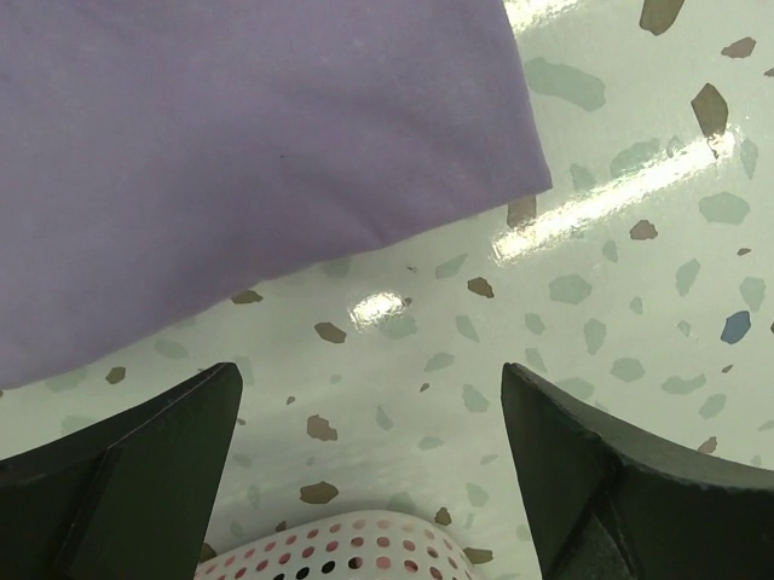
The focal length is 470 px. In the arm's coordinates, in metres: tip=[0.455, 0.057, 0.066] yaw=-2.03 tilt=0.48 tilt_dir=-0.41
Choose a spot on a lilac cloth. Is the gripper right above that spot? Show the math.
Lilac cloth: pixel (200, 150)
Going straight down, the gripper lands at: (376, 309)
Error right in the image ≈ -0.065 m
Error up in the image ≈ 0.063 m
Image right, in the arm's axes = (cos(yaw), sin(yaw)) = (cos(-2.03), sin(-2.03)) = (-0.443, -0.896)
Image up, in the arm's axes = (-sin(yaw), cos(yaw)) = (0.896, -0.443)
Move = error right × image right + error up × image up = -0.065 × (-0.443, -0.896) + 0.063 × (0.896, -0.443) = (0.085, 0.030) m
Goal = tip + move = (0.455, 0.057) + (0.085, 0.030) = (0.540, 0.087) m
Distance to move = √(0.085² + 0.030²) = 0.090 m
Lined up (within 0.02 m)? 0.090 ≥ 0.02, so no
